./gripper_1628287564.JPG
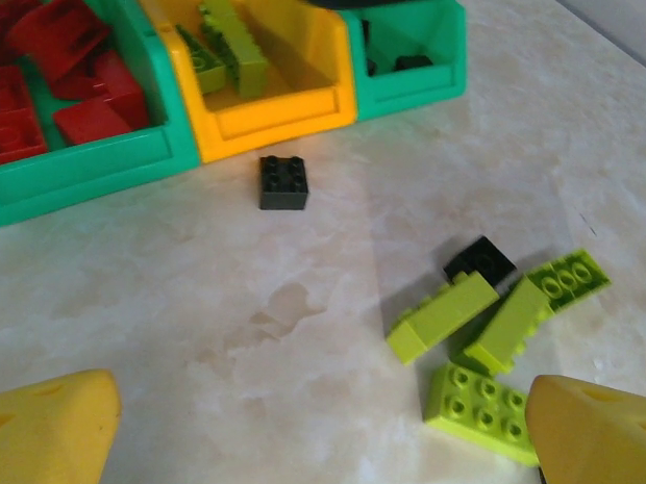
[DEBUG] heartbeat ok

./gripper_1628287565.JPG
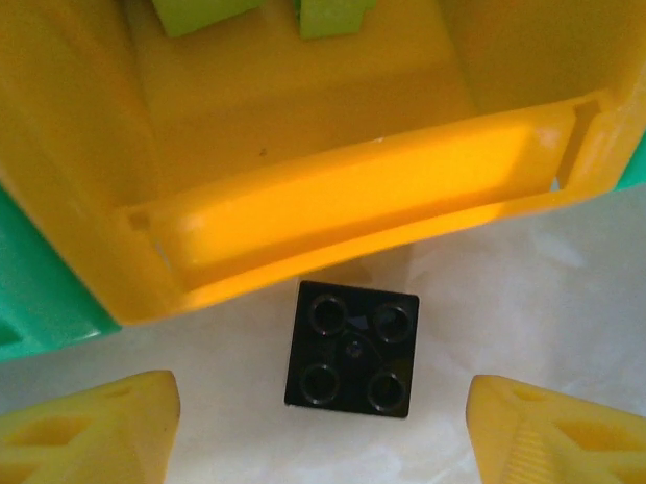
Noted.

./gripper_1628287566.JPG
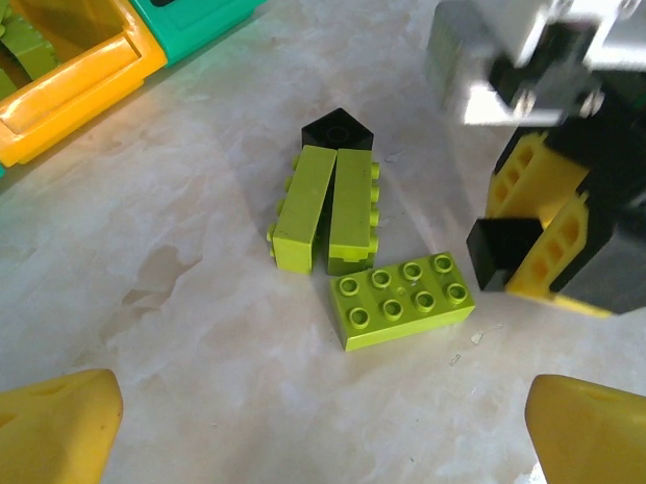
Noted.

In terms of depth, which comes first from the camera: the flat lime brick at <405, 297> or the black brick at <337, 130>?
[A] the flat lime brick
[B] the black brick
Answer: [A]
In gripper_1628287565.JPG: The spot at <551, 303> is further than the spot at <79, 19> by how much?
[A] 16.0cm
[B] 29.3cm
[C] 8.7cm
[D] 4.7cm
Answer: [D]
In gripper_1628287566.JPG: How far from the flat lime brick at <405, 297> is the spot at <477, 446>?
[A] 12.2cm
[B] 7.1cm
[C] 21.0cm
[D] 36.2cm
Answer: [B]
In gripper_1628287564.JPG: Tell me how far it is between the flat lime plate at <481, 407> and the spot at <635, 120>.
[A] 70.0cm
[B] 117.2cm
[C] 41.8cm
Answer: [C]
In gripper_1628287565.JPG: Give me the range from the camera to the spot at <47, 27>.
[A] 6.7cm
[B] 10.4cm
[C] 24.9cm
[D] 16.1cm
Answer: [A]
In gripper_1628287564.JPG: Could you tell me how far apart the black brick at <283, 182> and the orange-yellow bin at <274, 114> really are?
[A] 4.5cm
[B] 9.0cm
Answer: [A]
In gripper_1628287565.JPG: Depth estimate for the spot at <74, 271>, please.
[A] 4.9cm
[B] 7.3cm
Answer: [B]
